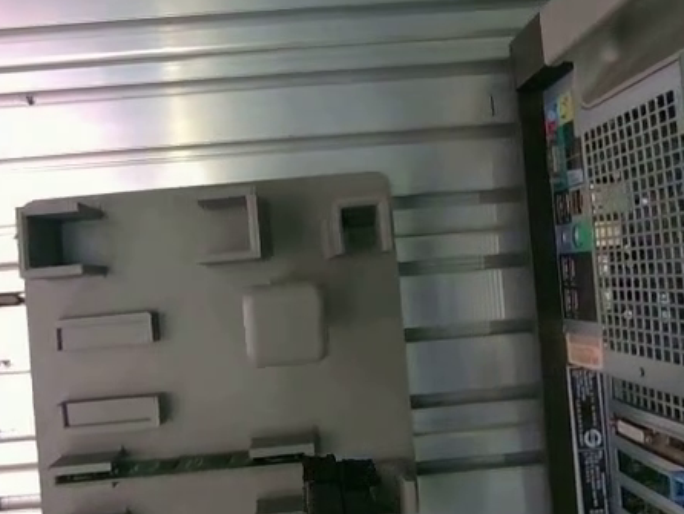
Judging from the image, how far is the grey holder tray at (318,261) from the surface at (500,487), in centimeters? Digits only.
17.3
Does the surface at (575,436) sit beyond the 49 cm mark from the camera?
no
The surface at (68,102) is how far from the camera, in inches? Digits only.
13.9
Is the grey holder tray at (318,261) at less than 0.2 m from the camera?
no
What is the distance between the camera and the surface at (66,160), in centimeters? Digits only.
35.3
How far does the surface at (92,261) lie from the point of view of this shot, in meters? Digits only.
0.344
